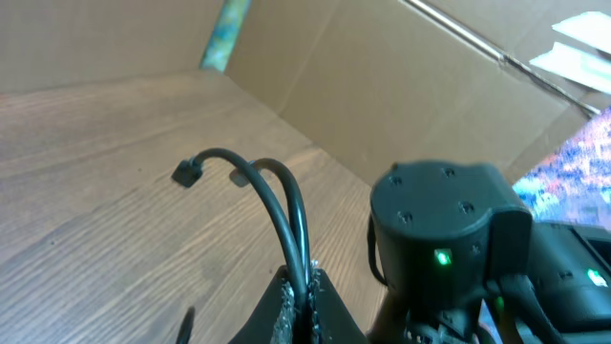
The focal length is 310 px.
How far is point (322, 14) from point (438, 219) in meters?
0.752

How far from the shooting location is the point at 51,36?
0.493 metres

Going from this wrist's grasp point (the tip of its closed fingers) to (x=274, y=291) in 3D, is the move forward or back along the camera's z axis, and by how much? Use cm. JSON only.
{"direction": "back", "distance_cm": 2.0}

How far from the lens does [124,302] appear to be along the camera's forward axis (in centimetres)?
36.4

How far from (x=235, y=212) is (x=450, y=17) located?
606 mm

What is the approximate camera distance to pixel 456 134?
0.738m

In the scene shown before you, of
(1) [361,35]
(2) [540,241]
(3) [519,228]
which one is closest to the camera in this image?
(3) [519,228]

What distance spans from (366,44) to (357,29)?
41 millimetres

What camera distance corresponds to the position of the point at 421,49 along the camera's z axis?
0.706m

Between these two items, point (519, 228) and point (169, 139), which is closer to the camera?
point (519, 228)

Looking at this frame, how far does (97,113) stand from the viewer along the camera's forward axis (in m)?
0.559

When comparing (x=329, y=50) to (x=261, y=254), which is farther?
(x=329, y=50)

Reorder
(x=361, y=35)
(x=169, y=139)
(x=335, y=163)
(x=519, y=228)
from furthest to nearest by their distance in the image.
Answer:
(x=335, y=163)
(x=361, y=35)
(x=169, y=139)
(x=519, y=228)

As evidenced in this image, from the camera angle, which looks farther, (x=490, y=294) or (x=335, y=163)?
(x=335, y=163)

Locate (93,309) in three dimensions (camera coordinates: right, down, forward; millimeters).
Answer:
(-239, 153, 343)

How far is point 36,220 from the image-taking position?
0.379 m

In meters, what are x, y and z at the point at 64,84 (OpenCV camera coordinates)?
(-0.444, -0.161, 0.563)

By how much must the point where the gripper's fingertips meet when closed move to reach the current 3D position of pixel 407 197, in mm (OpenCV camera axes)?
(51, -21, 58)

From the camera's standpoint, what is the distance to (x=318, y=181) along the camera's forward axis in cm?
76.8

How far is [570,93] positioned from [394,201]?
708mm

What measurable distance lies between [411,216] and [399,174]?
0.033m

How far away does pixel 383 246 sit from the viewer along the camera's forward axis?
0.498 feet

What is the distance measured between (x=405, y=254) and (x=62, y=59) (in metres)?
0.651

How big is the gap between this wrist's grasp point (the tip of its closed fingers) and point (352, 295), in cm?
50.2

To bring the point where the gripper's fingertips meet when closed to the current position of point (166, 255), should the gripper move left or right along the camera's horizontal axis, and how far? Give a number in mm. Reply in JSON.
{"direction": "left", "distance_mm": 195}

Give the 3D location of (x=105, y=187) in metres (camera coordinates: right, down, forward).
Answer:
(-0.300, 0.023, 0.460)

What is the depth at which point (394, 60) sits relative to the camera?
0.737 metres
